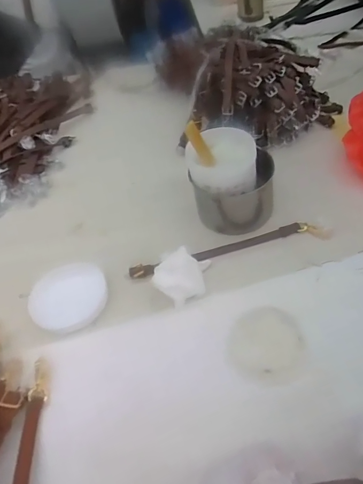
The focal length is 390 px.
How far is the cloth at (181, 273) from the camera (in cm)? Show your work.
Edge pixels: (210, 260), (172, 300)
Physical span ≈ 8.2 cm
Span in pixels = √((210 − 172)² + (300 − 260)²) = 55 px
Depth = focal length × physical span / span in pixels = 390 × 8.2 / 55 = 58.1 cm
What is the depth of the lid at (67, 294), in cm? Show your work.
Edge pixels: (28, 298), (107, 298)
Physical span ≈ 11.8 cm
Span in pixels = 107 − 28 = 79 px
Depth = focal length × physical span / span in pixels = 390 × 11.8 / 79 = 58.3 cm
